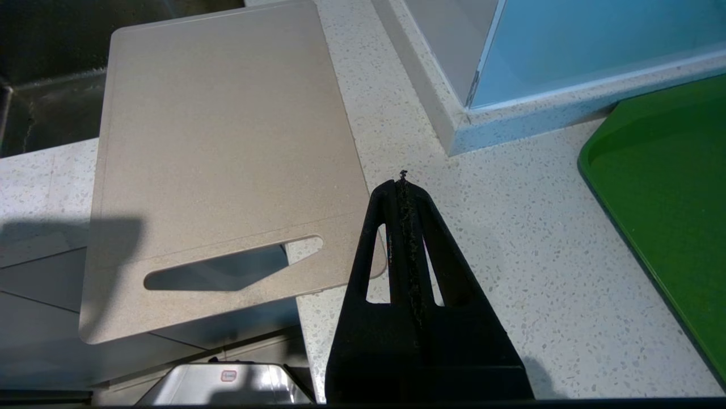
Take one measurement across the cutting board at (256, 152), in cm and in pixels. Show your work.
Actual size ~ 26.4 cm
Edge pixels: (93, 189), (351, 131)
Size in pixels = sqrt((351 - 93)**2 + (189 - 131)**2) = 264 px
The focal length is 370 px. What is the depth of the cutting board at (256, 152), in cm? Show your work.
Depth = focal length * actual size / size in pixels = 370 * 26.4 / 264 = 37.0 cm
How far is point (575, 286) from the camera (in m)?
0.310
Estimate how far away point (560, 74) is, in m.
0.327
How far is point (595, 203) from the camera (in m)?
0.347
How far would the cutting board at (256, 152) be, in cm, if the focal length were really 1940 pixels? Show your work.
Depth = focal length * actual size / size in pixels = 1940 * 26.4 / 264 = 194.0 cm
